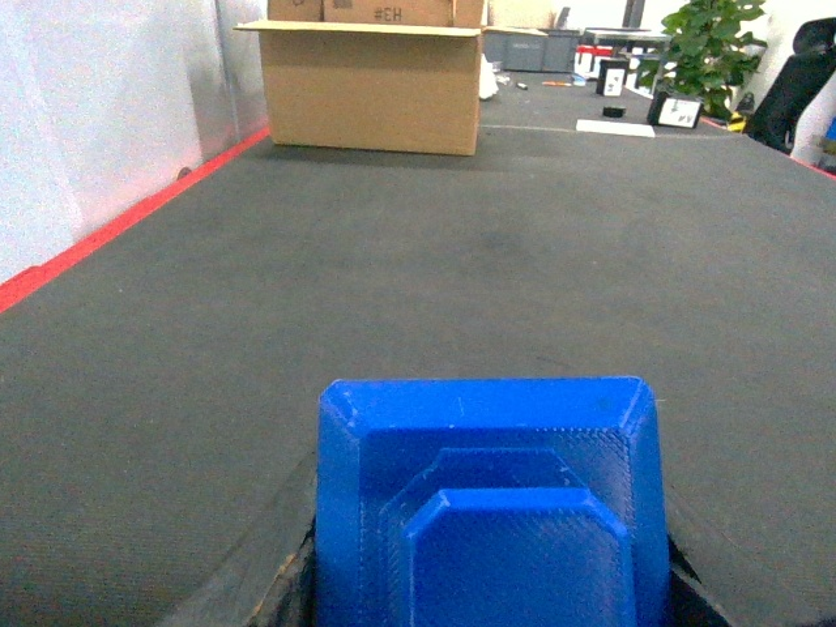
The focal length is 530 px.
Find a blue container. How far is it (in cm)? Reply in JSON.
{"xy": [483, 503], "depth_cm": 6.2}
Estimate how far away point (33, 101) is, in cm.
63.9
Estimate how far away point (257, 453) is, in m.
0.39
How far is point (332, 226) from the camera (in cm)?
78.6
